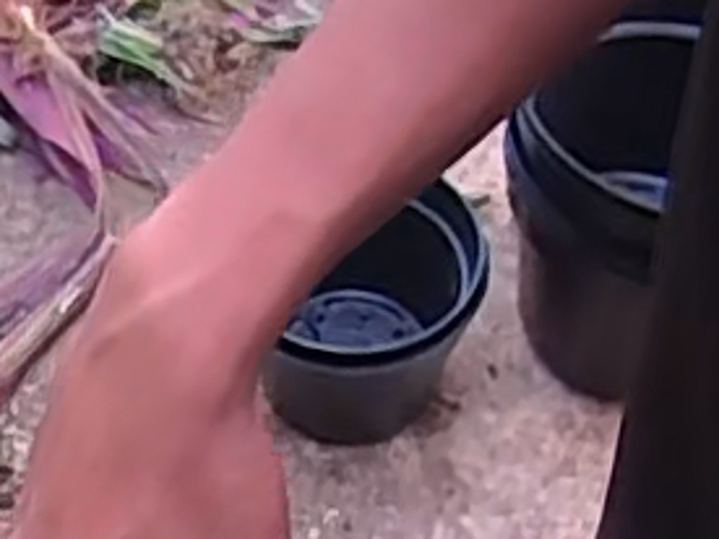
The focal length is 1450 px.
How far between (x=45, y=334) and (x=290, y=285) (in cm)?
46.1

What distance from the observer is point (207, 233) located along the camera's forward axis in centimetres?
38.5

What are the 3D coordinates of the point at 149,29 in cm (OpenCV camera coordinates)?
(-13.4, -15.4, 92.4)

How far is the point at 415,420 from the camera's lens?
0.791m

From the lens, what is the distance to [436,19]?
0.365 meters

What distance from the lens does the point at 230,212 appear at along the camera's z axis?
15.09 inches

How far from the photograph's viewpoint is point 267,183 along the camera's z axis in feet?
1.244

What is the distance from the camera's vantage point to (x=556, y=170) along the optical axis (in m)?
0.668

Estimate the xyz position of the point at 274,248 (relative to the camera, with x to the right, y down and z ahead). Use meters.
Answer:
(-0.022, -0.005, 0.373)

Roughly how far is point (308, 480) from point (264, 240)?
41.7 cm

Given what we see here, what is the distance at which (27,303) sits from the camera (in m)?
0.819

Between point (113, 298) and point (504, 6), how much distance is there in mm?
131

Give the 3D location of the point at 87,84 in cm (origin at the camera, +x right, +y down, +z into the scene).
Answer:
(-16.6, -11.3, 87.9)

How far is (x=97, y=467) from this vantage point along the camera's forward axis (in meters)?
0.393

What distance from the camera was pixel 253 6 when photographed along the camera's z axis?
960 mm

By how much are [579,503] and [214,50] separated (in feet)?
1.194
